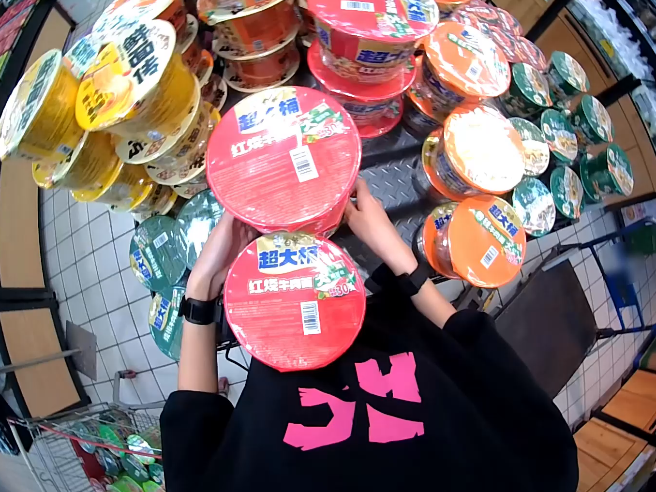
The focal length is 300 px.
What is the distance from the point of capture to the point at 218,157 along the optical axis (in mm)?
270

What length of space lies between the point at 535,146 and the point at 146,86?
0.68 meters

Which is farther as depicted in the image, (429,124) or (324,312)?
(429,124)

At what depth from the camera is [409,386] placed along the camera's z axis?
0.23m

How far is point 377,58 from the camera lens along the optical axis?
0.902 ft

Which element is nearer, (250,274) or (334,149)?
(334,149)

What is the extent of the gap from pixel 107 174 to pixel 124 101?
178 mm

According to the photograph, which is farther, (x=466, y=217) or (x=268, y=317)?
(x=466, y=217)

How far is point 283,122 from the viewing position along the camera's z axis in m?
0.27

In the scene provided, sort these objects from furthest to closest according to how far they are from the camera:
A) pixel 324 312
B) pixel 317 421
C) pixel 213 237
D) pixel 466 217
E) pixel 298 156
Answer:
pixel 466 217 → pixel 213 237 → pixel 324 312 → pixel 298 156 → pixel 317 421

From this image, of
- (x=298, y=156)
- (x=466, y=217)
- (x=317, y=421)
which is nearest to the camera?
(x=317, y=421)

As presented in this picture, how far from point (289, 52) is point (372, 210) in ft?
1.00

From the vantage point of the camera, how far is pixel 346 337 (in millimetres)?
296

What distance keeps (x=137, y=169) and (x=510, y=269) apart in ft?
2.04

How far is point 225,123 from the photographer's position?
27.2 centimetres

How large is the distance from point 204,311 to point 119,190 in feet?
0.82

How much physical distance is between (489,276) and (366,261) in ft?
0.90

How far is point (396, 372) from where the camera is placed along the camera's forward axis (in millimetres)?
256

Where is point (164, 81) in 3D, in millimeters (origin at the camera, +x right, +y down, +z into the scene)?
(-167, -167, 235)

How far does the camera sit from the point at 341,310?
0.30 meters

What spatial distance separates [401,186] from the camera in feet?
1.97

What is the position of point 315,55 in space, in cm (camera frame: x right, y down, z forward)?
(-1.8, -25.5, 34.1)

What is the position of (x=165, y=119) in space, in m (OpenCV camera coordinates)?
(-0.187, -0.145, 0.284)
